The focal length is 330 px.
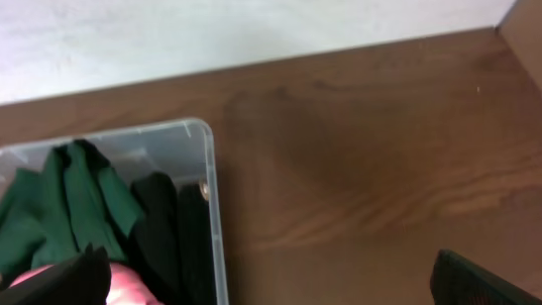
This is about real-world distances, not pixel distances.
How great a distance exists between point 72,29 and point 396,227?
568 mm

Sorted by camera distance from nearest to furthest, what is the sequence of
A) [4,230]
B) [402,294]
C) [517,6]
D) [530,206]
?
[4,230], [402,294], [530,206], [517,6]

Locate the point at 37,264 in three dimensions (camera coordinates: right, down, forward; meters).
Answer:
(-0.240, 0.115, 0.332)

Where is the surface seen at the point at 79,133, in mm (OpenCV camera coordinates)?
(-332, -32, 563)

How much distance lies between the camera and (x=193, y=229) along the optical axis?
1.208ft

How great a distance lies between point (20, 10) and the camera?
45.5cm

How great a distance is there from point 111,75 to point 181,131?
0.854 ft

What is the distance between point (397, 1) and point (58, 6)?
53.1 cm

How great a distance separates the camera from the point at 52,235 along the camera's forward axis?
1.059ft

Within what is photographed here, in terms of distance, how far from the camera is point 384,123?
558mm

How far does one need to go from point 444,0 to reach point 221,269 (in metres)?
0.58

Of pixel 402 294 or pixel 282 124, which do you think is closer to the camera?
pixel 402 294

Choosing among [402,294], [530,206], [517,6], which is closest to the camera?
[402,294]

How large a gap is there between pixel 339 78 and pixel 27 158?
497 mm

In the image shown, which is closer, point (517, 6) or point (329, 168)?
point (329, 168)

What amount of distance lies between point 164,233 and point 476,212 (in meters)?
0.44

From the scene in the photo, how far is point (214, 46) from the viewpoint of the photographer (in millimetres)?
575

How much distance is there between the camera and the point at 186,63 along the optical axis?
1.953 ft

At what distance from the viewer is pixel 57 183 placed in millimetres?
337

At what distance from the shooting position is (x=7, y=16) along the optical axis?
0.46 metres

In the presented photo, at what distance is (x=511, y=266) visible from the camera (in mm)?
445

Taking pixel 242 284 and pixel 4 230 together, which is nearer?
pixel 4 230

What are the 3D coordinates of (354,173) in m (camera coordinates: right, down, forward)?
(0.132, 0.033, 0.516)
